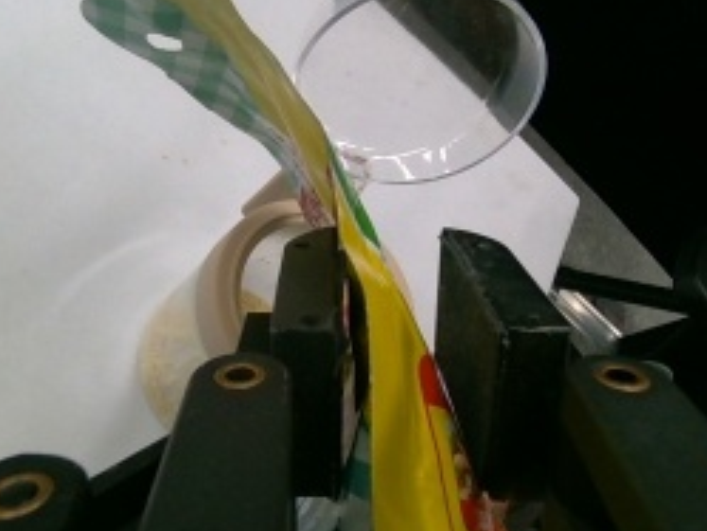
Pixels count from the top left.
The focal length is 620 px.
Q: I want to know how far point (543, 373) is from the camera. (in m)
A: about 0.080 meters
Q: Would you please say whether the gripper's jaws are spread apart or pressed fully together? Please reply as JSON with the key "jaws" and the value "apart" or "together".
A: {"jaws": "apart"}
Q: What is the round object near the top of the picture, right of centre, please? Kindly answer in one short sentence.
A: It is a clear, see-through container with a round rim.
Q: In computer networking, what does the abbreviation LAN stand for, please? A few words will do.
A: Local area network
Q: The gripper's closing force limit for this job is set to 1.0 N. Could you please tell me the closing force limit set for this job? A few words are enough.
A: 1.0 N
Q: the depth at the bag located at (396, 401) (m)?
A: about 0.086 meters
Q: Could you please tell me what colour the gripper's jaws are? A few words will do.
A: Black
